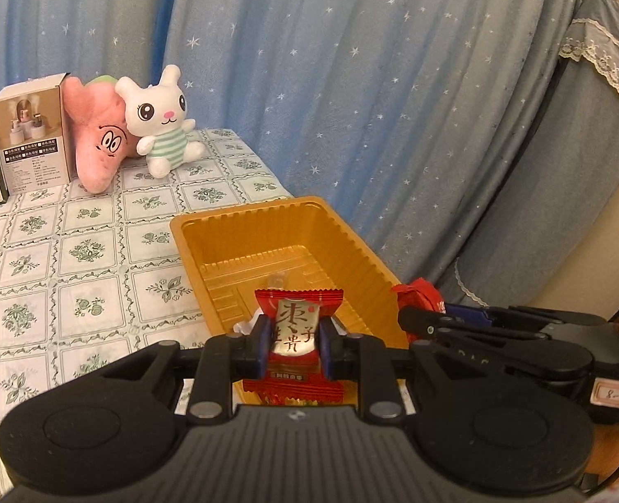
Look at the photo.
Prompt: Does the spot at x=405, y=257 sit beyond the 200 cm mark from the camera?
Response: no

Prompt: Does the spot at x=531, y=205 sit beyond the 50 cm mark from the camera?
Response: yes

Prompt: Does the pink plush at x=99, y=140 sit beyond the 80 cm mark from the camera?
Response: no

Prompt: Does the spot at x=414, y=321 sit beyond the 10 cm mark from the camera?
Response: yes

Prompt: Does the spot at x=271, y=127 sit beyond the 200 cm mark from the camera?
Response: no

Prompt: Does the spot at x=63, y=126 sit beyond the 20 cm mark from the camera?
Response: yes

